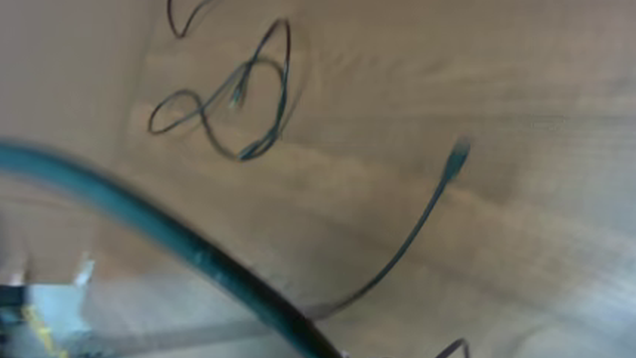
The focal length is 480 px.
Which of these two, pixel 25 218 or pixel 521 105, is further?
pixel 25 218

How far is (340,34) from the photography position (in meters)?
0.60

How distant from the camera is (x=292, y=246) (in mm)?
588

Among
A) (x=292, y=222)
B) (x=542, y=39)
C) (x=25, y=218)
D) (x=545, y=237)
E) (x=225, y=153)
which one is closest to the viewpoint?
(x=545, y=237)

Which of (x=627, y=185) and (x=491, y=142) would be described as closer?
(x=627, y=185)

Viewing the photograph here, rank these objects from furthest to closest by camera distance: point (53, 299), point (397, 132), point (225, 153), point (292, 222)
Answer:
point (53, 299) > point (225, 153) > point (292, 222) > point (397, 132)

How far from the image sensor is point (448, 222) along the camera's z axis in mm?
449

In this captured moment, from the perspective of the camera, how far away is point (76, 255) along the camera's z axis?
942 millimetres

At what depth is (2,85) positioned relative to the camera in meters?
0.82

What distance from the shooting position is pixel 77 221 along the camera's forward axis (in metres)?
0.94

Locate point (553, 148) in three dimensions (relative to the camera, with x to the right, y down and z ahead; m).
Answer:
(0.203, -0.026, 0.393)

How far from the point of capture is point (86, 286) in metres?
0.94

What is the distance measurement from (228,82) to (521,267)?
51.6cm

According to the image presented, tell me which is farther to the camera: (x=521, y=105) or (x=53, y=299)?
(x=53, y=299)

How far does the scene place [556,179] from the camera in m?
0.39

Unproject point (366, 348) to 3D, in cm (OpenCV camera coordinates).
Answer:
(5.1, 17.6, 48.8)

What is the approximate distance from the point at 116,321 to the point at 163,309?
147 millimetres

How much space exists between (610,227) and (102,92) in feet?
2.81

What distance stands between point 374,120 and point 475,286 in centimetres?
21.5

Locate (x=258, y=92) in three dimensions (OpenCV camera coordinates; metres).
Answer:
(-0.080, -0.120, 0.690)

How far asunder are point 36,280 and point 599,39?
950mm

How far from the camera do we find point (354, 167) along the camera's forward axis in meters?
0.54

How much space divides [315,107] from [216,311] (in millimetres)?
308
